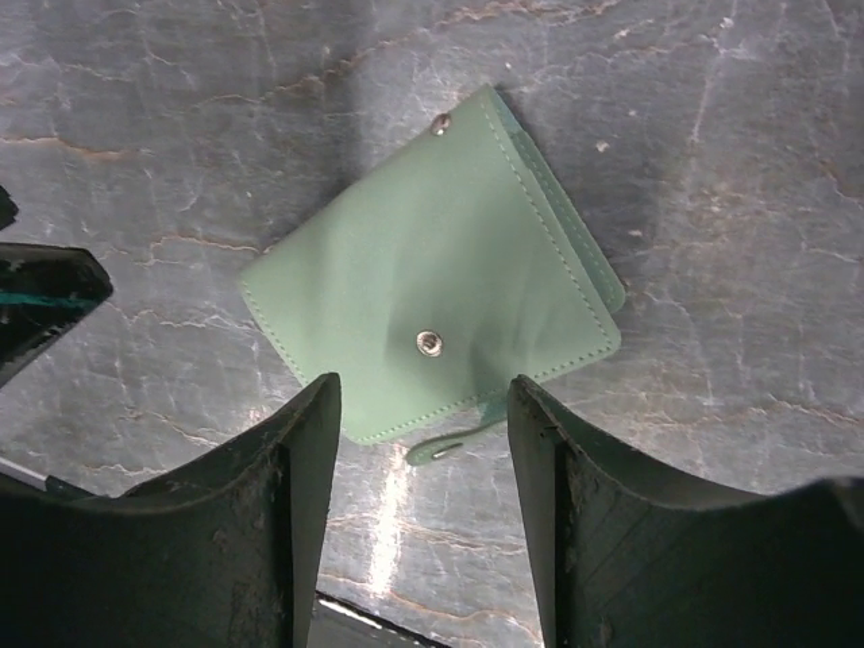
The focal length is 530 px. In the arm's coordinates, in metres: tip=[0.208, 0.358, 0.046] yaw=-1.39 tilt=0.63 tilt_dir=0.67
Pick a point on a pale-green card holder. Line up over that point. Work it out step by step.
Pale-green card holder: at (451, 277)
Where the gripper would land: (443, 360)
Gap right in the image ~ 0.003 m
Gap up in the image ~ 0.028 m
Image right, in the arm's axes = (cos(yaw), sin(yaw)) = (cos(-1.39), sin(-1.39)) = (0.180, -0.984)
Image up, in the arm's axes = (-sin(yaw), cos(yaw)) = (0.984, 0.180)
Move = gap right * image right + gap up * image up = 0.003 * (0.180, -0.984) + 0.028 * (0.984, 0.180) = (0.028, 0.002) m
New position = tip + move = (0.208, 0.358) + (0.028, 0.002) = (0.236, 0.360) m
Length of the move = sqrt(0.028**2 + 0.002**2) = 0.028 m
Lined up already (within 0.02 m)? 0.028 >= 0.02, so no
